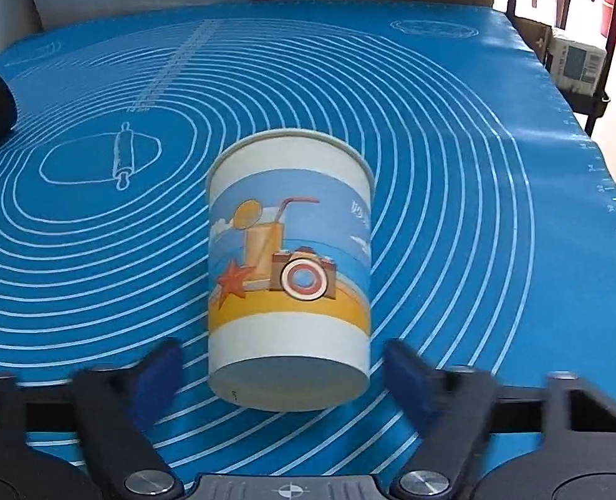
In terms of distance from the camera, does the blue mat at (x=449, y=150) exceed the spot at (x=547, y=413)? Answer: yes
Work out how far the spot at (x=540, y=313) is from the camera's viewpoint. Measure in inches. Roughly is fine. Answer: 7 inches
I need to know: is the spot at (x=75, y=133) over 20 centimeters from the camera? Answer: yes
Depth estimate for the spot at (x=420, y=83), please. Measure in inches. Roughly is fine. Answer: 13 inches
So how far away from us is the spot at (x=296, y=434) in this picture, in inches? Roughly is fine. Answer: 6 inches
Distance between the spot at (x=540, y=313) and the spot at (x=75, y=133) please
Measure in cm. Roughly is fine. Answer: 33 centimeters
